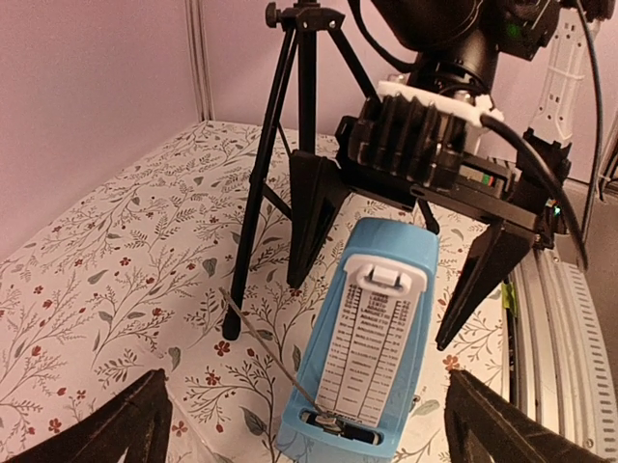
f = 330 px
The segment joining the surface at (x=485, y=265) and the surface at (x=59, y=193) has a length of twenty-five inches.
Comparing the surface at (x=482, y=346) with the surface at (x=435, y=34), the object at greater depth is the surface at (x=482, y=346).
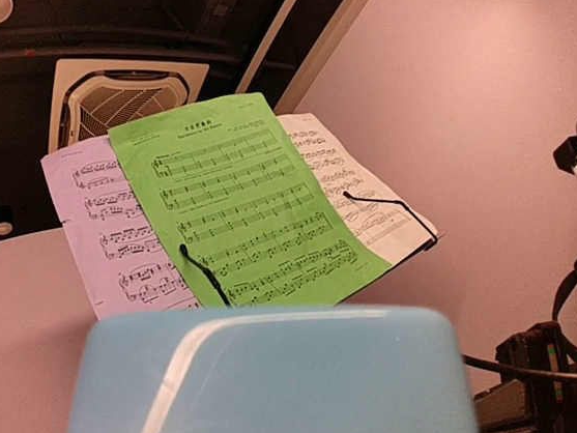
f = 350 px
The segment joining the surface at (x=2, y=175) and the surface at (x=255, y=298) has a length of one hundred twenty inches.
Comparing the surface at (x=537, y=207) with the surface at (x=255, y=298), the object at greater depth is the surface at (x=537, y=207).
